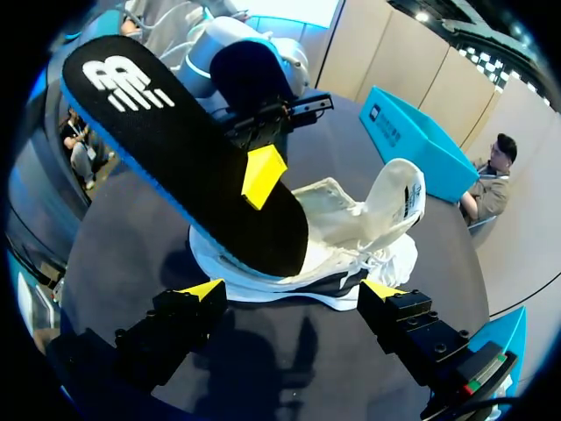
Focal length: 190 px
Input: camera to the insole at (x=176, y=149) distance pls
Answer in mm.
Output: 73
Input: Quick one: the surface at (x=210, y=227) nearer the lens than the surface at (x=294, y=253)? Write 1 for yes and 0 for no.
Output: 1
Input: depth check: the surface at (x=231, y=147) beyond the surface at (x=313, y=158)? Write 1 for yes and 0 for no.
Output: 0
